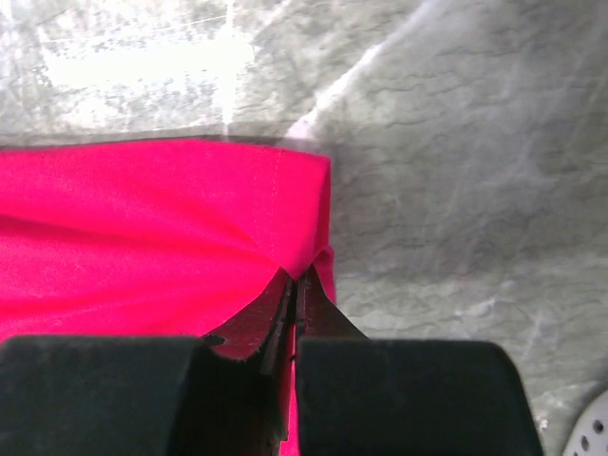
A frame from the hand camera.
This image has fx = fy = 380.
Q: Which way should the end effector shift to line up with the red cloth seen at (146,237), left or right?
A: left
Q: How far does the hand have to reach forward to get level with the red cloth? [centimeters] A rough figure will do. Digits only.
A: 1
